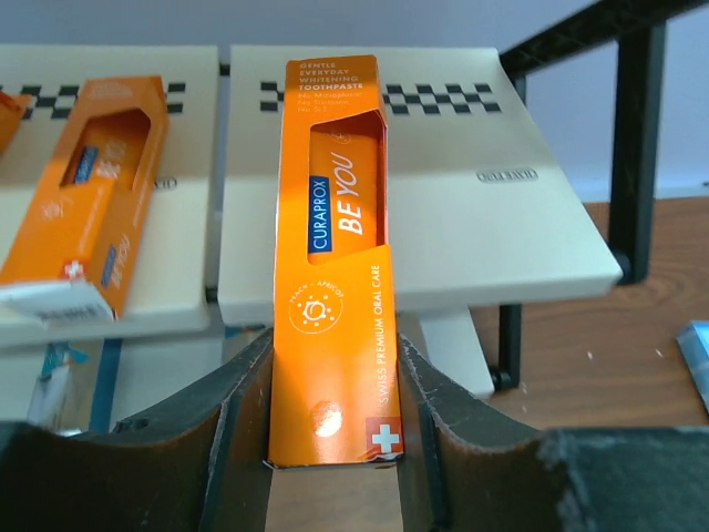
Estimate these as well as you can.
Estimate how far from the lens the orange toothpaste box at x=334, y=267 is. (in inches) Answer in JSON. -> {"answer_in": 5.4}
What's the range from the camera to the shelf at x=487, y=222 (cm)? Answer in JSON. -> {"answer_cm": 26.5}
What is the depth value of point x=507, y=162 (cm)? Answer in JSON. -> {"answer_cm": 29.9}
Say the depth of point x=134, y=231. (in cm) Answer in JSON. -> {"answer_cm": 22.3}
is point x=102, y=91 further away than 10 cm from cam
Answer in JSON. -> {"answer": true}
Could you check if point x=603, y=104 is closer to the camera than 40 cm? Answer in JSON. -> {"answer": false}
